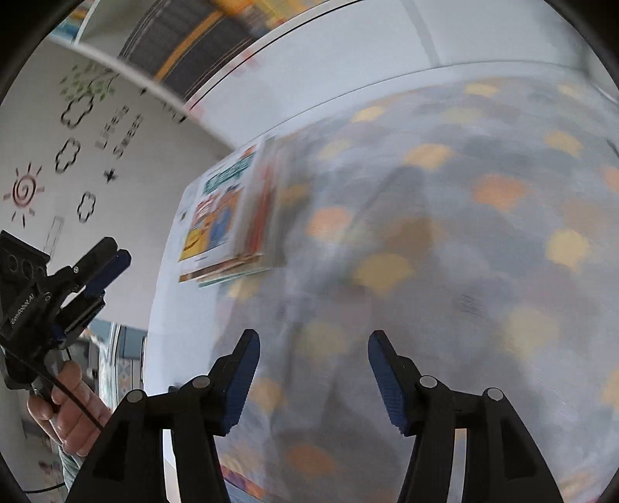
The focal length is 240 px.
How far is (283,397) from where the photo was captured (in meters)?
0.24

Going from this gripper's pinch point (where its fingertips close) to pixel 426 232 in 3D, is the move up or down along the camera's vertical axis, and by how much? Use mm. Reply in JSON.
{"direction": "up", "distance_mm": 76}

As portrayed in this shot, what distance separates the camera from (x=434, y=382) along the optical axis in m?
0.07

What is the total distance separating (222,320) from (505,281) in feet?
1.18

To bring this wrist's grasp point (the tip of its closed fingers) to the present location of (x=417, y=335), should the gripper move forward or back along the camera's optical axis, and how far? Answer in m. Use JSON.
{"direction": "forward", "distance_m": 0.060}

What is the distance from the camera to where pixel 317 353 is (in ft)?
0.78

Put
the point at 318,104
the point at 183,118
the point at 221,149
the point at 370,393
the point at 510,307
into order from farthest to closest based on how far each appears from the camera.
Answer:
the point at 221,149
the point at 183,118
the point at 318,104
the point at 370,393
the point at 510,307

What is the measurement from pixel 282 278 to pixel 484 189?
0.834 ft

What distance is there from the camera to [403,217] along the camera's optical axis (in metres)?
0.23

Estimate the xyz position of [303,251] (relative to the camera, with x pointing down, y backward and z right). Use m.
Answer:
(-0.026, -0.288, -0.010)

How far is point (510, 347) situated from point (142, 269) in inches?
63.62

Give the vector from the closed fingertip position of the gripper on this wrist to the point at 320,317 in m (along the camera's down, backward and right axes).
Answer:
(0.010, -0.119, 0.008)

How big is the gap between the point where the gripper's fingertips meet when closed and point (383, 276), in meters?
0.12

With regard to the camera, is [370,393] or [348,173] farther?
[348,173]

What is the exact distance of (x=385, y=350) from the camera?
9.3cm

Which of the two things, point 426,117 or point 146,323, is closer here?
point 426,117

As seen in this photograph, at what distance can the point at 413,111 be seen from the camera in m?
0.27

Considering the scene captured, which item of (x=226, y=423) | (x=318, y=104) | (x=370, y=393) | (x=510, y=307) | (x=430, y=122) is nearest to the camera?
(x=226, y=423)

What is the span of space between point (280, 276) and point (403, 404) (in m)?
0.24

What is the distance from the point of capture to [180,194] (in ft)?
4.80

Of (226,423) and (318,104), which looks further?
(318,104)

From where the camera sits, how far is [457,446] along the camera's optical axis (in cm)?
13.4

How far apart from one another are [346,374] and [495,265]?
0.17 meters

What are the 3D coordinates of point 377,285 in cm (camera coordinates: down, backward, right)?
(1.1, -22.5, 6.3)

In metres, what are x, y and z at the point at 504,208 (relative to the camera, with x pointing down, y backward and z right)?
(-0.062, -0.168, 0.185)

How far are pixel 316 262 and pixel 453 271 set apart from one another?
0.488 ft

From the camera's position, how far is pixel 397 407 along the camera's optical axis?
70 mm
